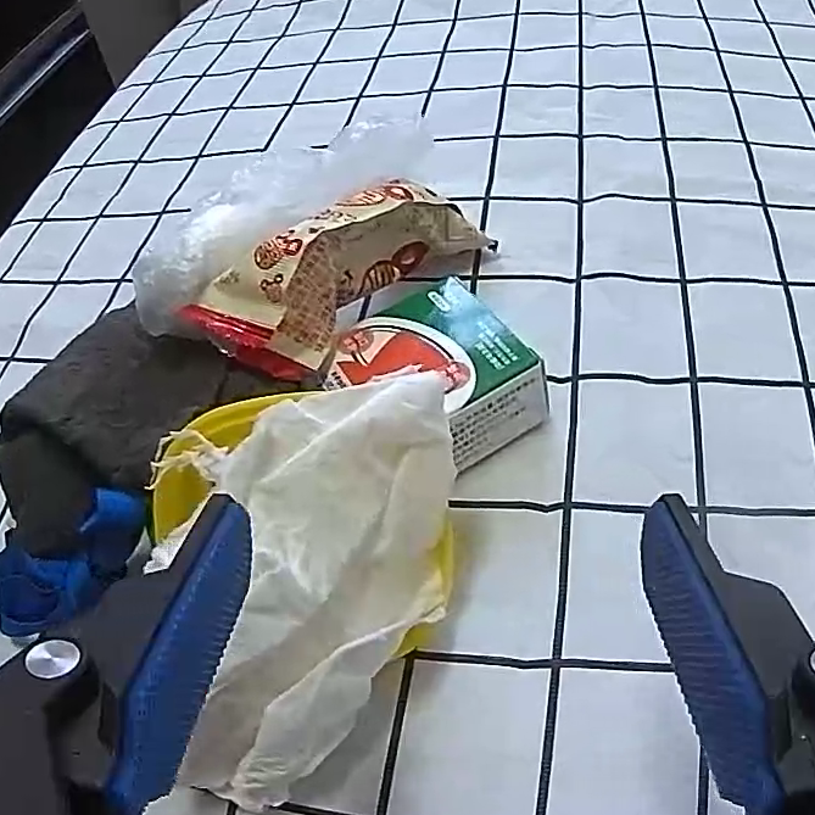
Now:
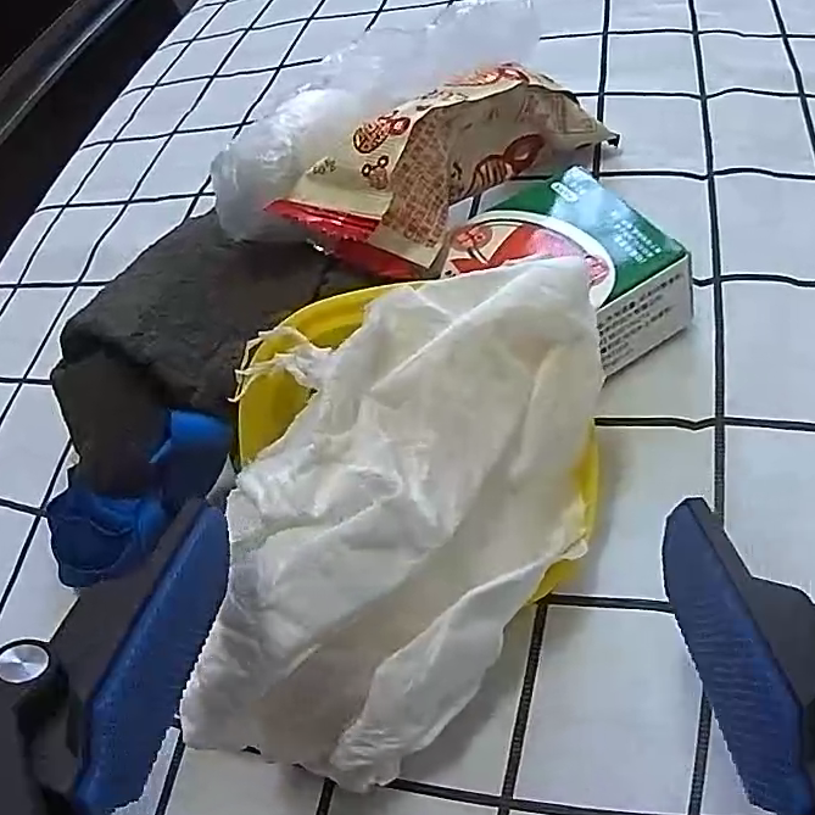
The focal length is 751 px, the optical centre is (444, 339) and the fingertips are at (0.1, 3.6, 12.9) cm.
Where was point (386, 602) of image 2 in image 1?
[271, 656]
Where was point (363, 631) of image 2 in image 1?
[253, 679]
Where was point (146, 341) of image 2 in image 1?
[75, 426]
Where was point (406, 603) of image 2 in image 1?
[287, 657]
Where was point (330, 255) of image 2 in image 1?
[232, 357]
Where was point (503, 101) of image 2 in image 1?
[390, 217]
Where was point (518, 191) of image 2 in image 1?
[402, 296]
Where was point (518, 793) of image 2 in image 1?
out of view
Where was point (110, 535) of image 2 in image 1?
[44, 592]
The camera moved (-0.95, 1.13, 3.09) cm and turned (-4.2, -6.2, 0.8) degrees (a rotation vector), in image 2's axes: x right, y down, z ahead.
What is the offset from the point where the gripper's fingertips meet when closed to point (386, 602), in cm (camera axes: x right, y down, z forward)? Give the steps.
In image 1: (271, 656)
Lens distortion: too large to triangulate
Estimated depth ≈ 12.1 cm
Right of the camera ≈ -1.0 cm
Down from the camera ≈ 4.4 cm
From the fingertips = (right, down, depth) - fingertips = (-1.0, 4.4, 12.1) - (0.1, 3.6, 12.9) = (-1.1, 0.8, -0.8) cm
Is that point where the fingertips would close? yes
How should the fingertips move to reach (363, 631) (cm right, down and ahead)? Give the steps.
In image 1: (253, 679)
Lens distortion: too large to triangulate
Estimated depth ≈ 11.9 cm
Right of the camera ≈ -1.4 cm
Down from the camera ≈ 4.9 cm
From the fingertips = (right, down, depth) - fingertips = (-1.4, 4.9, 11.9) - (0.1, 3.6, 12.9) = (-1.5, 1.3, -1.0) cm
Is that point where the fingertips would close? yes
